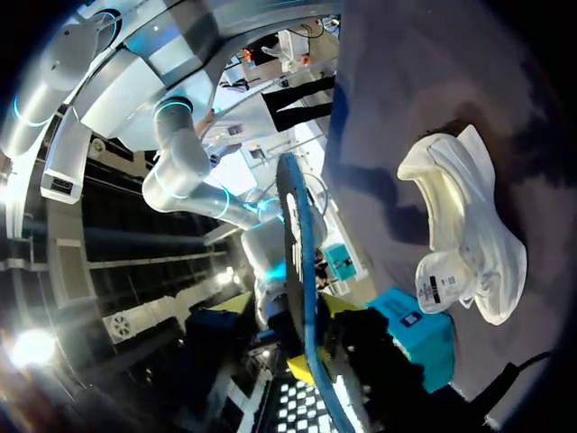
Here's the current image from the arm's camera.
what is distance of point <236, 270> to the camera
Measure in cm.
685cm
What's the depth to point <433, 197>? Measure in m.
0.19m
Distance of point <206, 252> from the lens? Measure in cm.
642cm
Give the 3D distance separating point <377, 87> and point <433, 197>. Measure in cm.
23cm
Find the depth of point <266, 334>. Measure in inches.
8in
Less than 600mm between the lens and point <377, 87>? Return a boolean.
true
